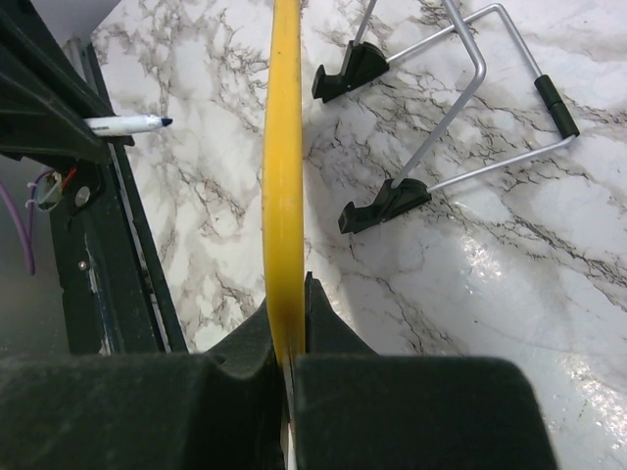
Taking the surface at (575, 38) as the closer one, how much farther is the surface at (230, 114)? No need to be exact. Write numbers in words. Answer: Fifteen centimetres.
Give an estimate of the distance between the surface at (562, 390) and the surface at (575, 38). No need to be exact. Write numbers in words. Answer: Twenty-six centimetres.
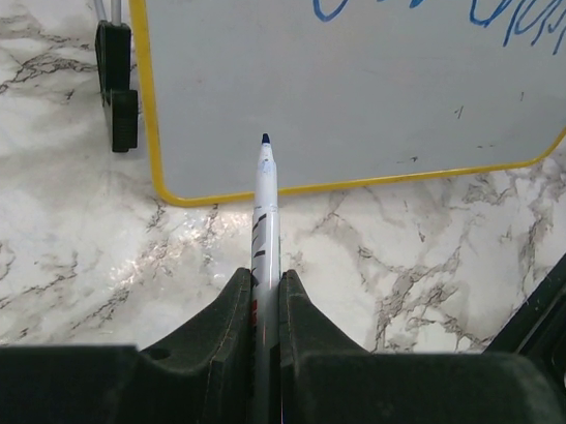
Give an estimate of the distance between the surface at (367, 206) and the surface at (456, 387). No need to be exact. Write numbers in words. Answer: Twenty-nine centimetres.
